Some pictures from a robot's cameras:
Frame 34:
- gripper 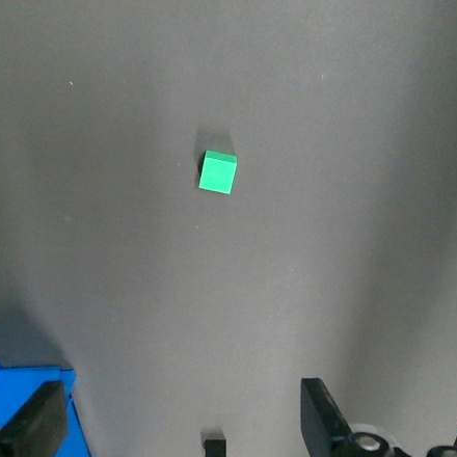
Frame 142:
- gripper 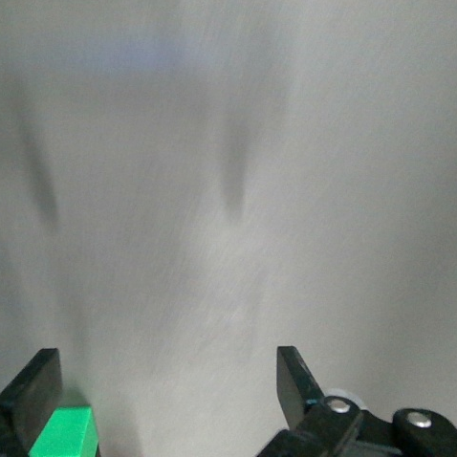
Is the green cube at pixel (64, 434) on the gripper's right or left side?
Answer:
Easy: left.
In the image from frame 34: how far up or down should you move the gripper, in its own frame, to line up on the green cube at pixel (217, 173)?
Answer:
Offset is 12.5 centimeters up.
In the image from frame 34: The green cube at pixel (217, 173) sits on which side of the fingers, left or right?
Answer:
The green cube at pixel (217, 173)? right.
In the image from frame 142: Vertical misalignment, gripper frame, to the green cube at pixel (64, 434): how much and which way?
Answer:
6.2 centimeters down in the wrist view.
